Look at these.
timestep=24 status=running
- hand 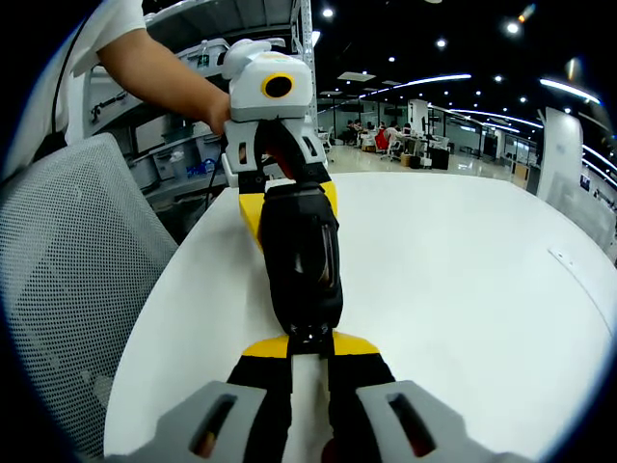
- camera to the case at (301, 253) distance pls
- That's 11.4 centimetres.
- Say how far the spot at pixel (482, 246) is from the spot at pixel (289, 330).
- They're about 25.9 centimetres apart.
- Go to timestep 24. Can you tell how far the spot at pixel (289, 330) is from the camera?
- It's about 12.1 centimetres away.
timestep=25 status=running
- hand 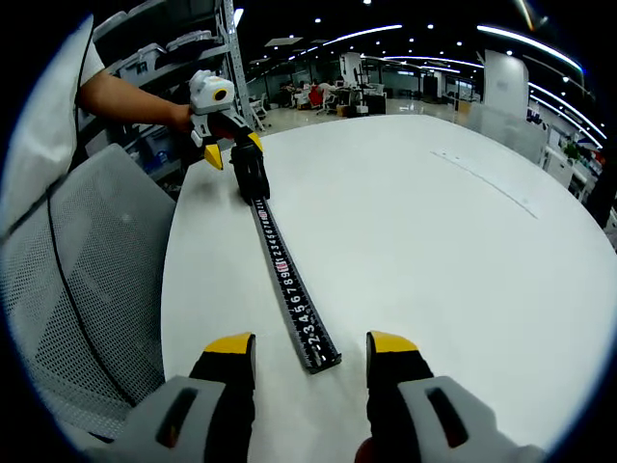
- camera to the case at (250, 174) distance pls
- Maybe 28.2 centimetres.
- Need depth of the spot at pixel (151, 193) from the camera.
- 29.9 centimetres from the camera.
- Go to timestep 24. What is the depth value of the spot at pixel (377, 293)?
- Depth: 16.0 centimetres.
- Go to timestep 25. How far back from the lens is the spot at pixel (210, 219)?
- Close to 29.4 centimetres.
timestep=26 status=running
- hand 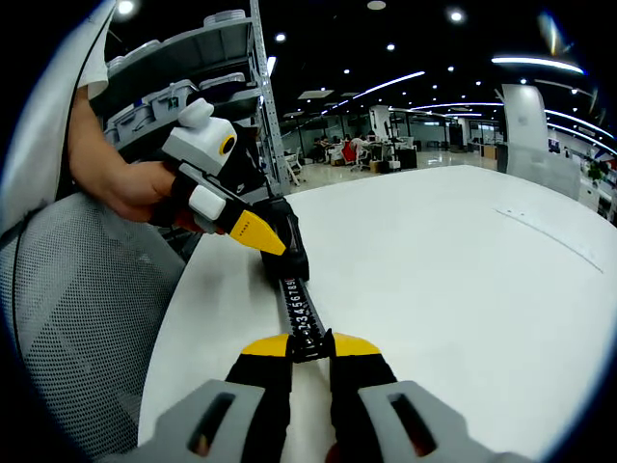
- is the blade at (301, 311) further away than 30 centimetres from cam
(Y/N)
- N.
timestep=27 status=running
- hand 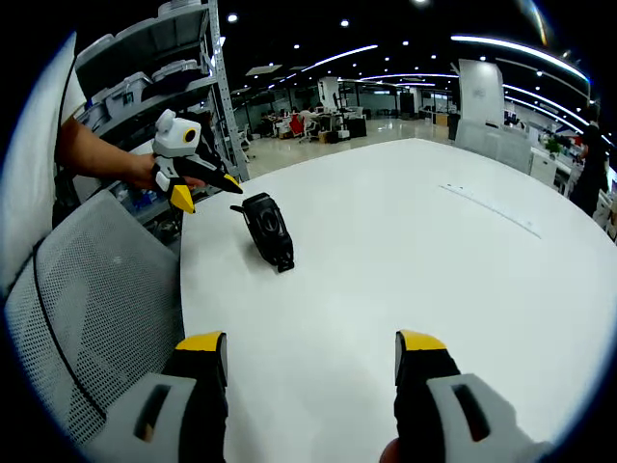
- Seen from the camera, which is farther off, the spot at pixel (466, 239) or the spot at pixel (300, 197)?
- The spot at pixel (300, 197) lies farther out.
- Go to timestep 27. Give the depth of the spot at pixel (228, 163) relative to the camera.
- 105.0 centimetres, roughly.
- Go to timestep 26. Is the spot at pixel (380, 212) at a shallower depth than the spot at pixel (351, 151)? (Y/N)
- Y.
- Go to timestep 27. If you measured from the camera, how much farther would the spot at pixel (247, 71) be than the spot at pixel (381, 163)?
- It's 320.8 centimetres deeper.
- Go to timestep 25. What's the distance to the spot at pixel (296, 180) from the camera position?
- About 34.6 centimetres from the camera.
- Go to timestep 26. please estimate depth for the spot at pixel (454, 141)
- Its depth is about 491.3 centimetres.
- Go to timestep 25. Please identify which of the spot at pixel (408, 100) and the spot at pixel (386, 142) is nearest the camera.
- The spot at pixel (386, 142), it seems.
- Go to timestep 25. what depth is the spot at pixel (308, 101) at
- Depth: 446.1 centimetres.
